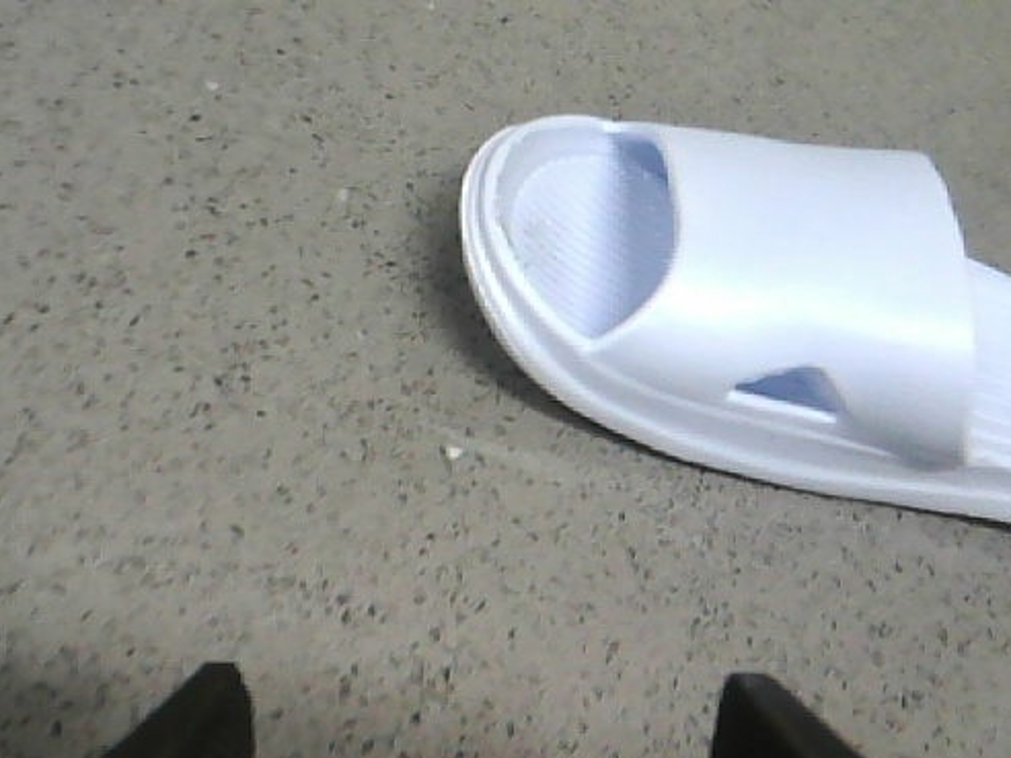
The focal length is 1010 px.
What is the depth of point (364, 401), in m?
0.238
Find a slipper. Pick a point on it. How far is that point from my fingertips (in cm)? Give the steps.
Where the fingertips would meet: pixel (488, 740), depth ≈ 11.6 cm
Slipper: pixel (767, 309), depth ≈ 24.2 cm
Ahead = object depth − fingertip depth = 24.2 − 11.6 = 12.6 cm
Right of the fingertips ≈ 6.6 cm
Down from the fingertips ≈ -6.7 cm
Straight-line distance = √(ahead² + right² + down²) = √(12.6² + 6.6² + (-6.7)²) = 15.7 cm
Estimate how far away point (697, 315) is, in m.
0.236
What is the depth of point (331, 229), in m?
0.259
